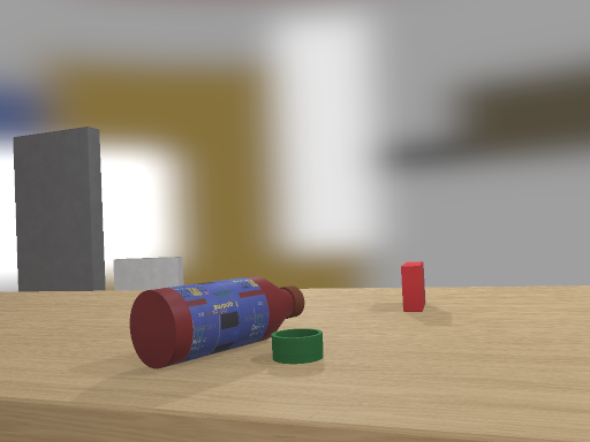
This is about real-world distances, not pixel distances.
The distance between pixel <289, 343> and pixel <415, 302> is 251 millimetres.
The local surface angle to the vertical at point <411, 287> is 0 degrees.
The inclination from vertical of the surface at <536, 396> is 90 degrees.
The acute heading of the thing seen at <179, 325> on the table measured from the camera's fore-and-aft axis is 40 degrees.
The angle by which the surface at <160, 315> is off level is 90 degrees.
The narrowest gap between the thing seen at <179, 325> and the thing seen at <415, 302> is 146 millimetres.
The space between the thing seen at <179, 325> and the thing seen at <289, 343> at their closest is 26 millimetres.
